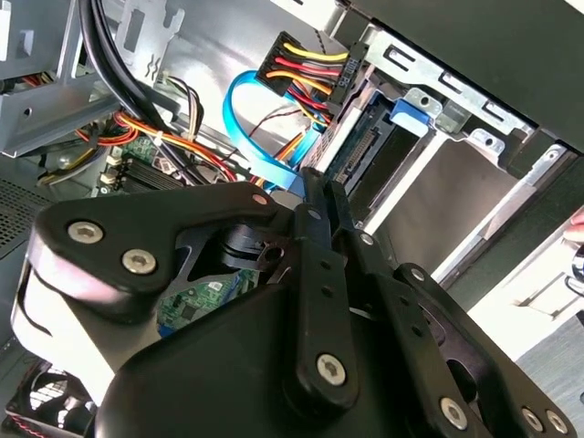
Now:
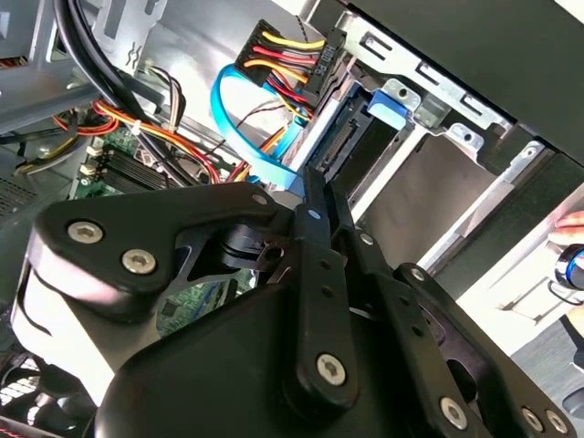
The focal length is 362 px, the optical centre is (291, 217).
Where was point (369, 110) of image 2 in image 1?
[391, 119]
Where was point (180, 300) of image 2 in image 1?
[198, 303]
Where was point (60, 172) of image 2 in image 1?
[80, 182]
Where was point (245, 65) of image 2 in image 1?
[267, 75]
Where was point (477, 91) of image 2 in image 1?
[499, 98]
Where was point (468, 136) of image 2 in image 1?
[489, 141]
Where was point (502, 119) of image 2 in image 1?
[524, 124]
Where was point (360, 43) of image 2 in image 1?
[384, 55]
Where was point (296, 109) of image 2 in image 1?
[313, 116]
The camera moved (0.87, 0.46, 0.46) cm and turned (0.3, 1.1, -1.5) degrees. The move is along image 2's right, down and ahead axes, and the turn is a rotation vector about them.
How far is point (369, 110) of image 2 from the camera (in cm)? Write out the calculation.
Same point in image 1: (391, 119)
Lens distortion: small
Corrected for the turn = (391, 119) rotated by (-0.3, -1.1, 1.5) degrees = (386, 124)
Parallax in x = 386 - 369 = 17 px
Pixels from centre = 386 - 291 = 95 px
Depth = (focal length * move right - pixels from centre * move ahead) / parallax = (362 * 0.87 - 95 * 0.46) / 17 = (314.94 - 43.7) / 17 = 271.24 / 17 = 16.0 cm
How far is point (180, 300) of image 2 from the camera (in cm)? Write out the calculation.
Same point in image 1: (198, 303)
Lens distortion: small
Corrected for the turn = (198, 303) rotated by (-0.3, -1.1, 1.5) degrees = (188, 303)
Parallax in x = 188 - 180 = 8 px, too small to triangulate
Estimated depth ~ 40.3 cm
